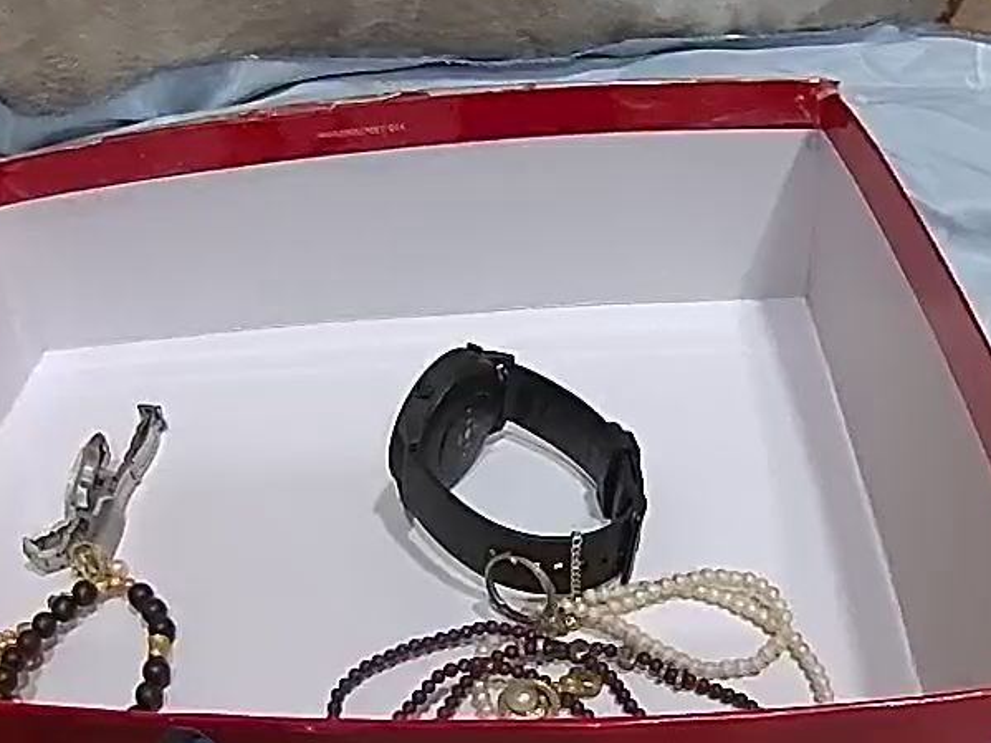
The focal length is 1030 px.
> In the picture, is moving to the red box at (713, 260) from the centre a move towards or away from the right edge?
towards
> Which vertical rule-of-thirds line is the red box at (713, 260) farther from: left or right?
left
